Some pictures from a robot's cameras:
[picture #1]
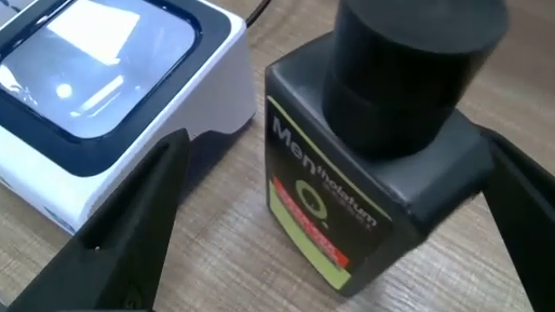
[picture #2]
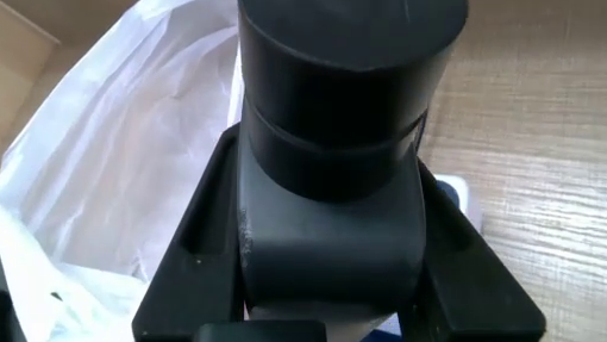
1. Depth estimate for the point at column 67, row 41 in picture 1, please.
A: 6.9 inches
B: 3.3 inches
A
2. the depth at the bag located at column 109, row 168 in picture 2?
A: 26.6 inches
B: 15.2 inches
B
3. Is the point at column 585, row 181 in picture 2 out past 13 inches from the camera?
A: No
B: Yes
A
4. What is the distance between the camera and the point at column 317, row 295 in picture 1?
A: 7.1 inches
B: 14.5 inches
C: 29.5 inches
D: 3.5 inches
A
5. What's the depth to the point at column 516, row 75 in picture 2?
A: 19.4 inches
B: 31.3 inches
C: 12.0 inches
C
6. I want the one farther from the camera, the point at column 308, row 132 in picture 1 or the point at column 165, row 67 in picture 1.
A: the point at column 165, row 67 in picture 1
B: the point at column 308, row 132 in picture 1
A
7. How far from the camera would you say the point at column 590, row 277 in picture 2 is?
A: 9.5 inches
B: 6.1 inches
A
